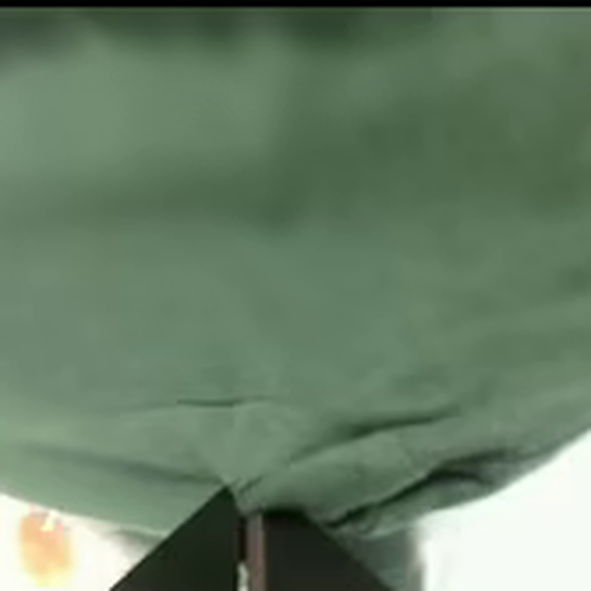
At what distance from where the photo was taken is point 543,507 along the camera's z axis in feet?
0.818

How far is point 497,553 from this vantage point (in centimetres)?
25.8

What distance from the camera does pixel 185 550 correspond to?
14.7cm

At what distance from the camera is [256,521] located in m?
0.172

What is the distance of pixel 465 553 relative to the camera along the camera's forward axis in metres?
0.262

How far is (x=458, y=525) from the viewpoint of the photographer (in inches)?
10.29

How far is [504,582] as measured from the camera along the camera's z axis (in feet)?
0.846

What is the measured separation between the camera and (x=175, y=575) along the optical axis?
0.136 meters

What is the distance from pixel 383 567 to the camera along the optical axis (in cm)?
27.5

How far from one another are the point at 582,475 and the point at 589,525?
0.016 m

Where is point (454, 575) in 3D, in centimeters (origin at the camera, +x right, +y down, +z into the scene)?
(5.2, 9.2, 26.4)

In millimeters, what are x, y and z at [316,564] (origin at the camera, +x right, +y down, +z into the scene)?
(4, 48, 143)

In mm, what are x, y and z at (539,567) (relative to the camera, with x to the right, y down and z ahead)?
(75, 84, 252)
